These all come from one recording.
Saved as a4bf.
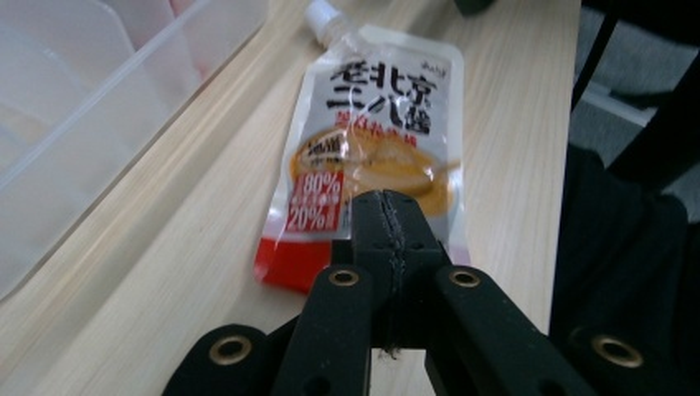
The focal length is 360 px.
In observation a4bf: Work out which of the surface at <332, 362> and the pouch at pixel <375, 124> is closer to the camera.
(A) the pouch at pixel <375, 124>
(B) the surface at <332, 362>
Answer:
(B) the surface at <332, 362>
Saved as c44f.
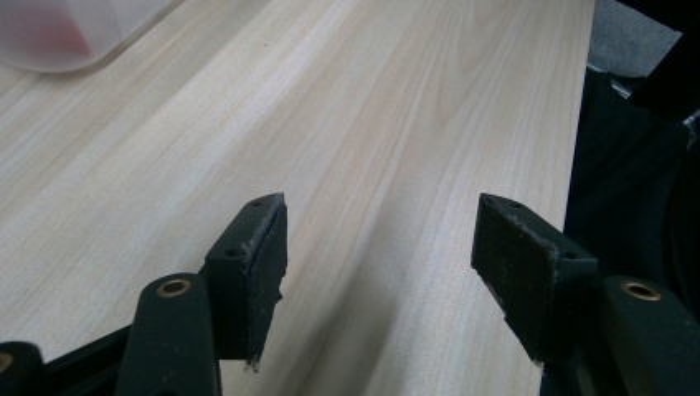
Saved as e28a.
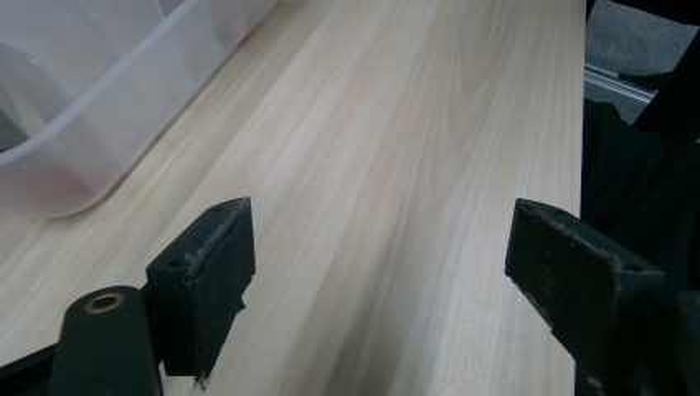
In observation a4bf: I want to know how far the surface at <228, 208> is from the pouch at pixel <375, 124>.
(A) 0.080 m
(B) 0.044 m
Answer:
(A) 0.080 m
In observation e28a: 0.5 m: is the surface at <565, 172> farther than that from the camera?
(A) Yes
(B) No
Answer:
(B) No
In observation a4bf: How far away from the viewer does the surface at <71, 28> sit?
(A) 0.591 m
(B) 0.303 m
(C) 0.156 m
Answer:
(C) 0.156 m
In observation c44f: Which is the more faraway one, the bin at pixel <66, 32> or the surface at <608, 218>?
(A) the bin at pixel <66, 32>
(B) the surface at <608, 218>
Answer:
(B) the surface at <608, 218>
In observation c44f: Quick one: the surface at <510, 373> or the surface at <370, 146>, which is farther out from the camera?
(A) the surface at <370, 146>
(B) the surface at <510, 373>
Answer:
(A) the surface at <370, 146>
